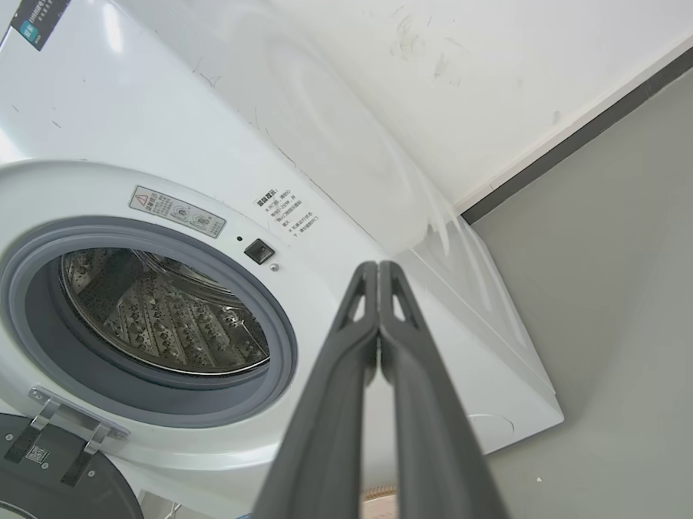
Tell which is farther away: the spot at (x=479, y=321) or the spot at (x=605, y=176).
spot at (x=605, y=176)
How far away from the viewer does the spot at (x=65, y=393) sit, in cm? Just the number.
53.9
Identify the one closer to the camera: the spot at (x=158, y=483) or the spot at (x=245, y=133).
spot at (x=245, y=133)
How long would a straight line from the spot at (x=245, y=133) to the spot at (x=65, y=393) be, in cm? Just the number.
48.2
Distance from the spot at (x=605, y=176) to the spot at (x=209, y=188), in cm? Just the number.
79.4
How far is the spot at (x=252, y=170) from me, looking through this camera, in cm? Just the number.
31.3
